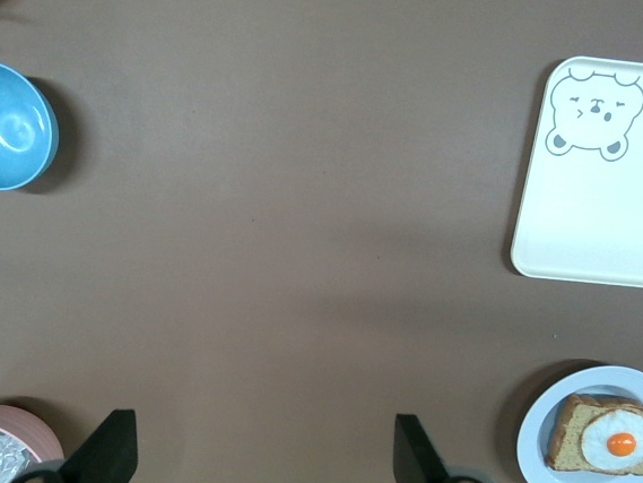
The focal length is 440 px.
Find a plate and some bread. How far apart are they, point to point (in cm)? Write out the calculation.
Plate: at (585, 213), depth: about 55.7 cm
Bread: at (580, 411), depth: about 57.0 cm
Difference in the image plane: about 25.8 cm
Depth difference = 57.0 - 55.7 = 1.3 cm
Total distance = sqrt(difference in the image plane^2 + depth difference^2) = sqrt(25.8^2 + 1.3^2) = 25.8 cm
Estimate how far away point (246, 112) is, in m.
0.522
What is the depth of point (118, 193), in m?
0.540
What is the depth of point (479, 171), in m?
0.544
